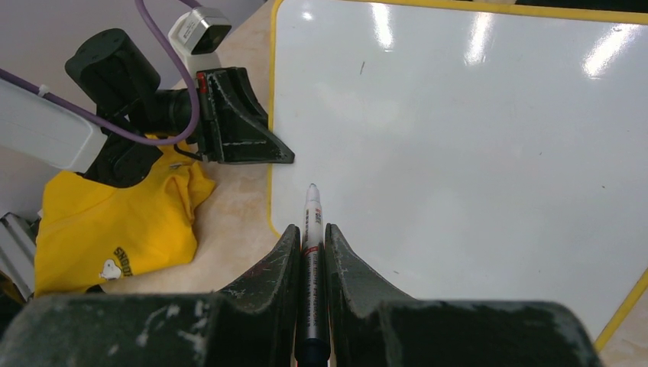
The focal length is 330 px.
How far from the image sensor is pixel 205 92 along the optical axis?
342mm

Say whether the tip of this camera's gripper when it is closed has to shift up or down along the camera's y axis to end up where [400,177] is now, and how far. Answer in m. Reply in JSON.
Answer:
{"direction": "up", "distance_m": 0.029}

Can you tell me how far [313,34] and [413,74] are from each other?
102 mm

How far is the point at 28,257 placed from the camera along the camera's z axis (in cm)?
52.9

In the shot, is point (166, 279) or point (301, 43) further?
point (166, 279)

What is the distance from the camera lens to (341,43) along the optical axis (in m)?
0.289

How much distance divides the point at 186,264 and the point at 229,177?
5.74 inches

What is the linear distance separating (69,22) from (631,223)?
778 millimetres

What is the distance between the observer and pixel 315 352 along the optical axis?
89 millimetres

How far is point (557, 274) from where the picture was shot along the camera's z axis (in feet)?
0.853

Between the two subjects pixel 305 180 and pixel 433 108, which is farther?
pixel 305 180

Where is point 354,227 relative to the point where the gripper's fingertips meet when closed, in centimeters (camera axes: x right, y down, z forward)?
(3.6, 2.4, 20.8)

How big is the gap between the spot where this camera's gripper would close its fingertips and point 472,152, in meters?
0.173

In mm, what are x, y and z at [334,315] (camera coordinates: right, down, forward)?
(3, 34, 85)

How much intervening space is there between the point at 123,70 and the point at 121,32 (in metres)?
0.039

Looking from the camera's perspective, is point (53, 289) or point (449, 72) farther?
point (53, 289)

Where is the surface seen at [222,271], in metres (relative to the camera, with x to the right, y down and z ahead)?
(-0.136, 0.116, 0.444)

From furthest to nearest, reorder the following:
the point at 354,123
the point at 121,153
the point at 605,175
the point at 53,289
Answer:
1. the point at 53,289
2. the point at 121,153
3. the point at 354,123
4. the point at 605,175

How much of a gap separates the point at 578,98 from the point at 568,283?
0.144 metres

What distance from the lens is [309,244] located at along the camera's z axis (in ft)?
0.425

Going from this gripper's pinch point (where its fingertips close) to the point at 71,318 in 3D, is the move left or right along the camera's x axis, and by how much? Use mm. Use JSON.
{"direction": "left", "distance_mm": 21}

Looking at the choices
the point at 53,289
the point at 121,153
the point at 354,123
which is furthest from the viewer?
the point at 53,289

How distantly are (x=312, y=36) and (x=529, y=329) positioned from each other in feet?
1.022

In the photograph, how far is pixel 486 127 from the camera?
0.819 feet

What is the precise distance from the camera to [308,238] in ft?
0.438

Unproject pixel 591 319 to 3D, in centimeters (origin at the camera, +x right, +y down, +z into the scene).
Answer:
(21.1, 10.6, 25.8)

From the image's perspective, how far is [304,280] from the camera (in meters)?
0.108
